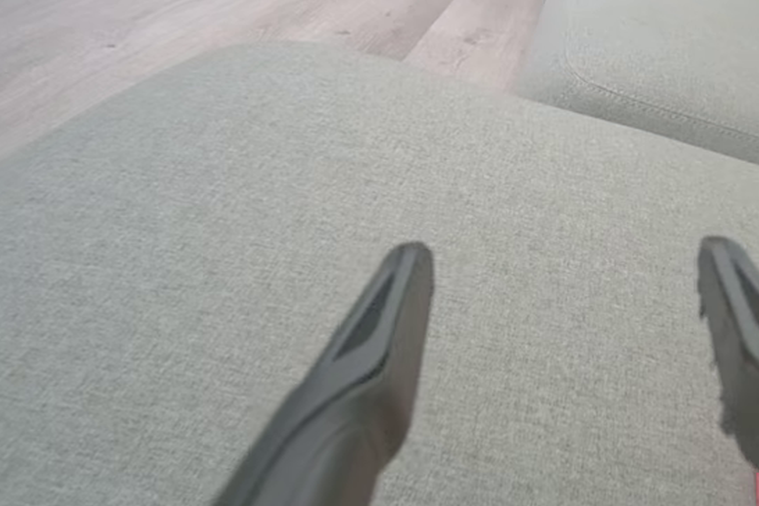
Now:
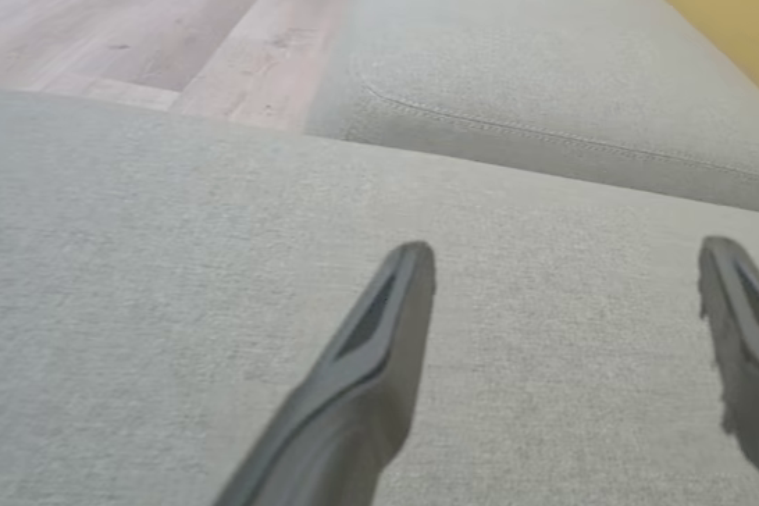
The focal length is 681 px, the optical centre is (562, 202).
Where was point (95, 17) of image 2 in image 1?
[322, 5]
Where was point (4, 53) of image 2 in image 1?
[253, 28]
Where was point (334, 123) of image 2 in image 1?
[543, 100]
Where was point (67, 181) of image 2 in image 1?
[384, 105]
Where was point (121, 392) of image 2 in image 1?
[447, 241]
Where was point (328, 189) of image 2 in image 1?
[565, 137]
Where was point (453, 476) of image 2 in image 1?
[677, 336]
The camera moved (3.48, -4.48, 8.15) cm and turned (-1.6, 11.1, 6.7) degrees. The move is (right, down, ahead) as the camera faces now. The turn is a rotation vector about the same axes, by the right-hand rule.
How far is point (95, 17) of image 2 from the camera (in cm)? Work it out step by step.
In image 1: (322, 5)
Lens distortion: too large to triangulate
Depth by eye ≈ 132.9 cm
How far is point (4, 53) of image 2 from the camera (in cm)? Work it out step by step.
In image 1: (253, 28)
Lens distortion: too large to triangulate
Depth by eye ≈ 111.4 cm
